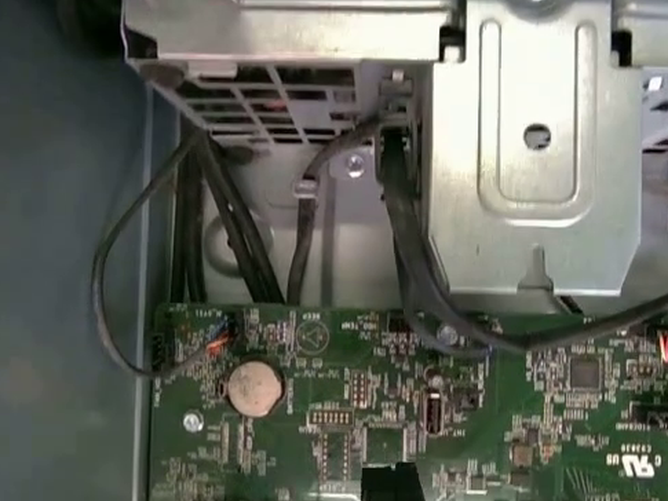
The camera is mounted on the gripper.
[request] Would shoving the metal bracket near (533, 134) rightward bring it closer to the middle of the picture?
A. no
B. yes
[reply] A
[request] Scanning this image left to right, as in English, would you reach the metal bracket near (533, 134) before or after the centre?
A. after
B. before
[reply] A
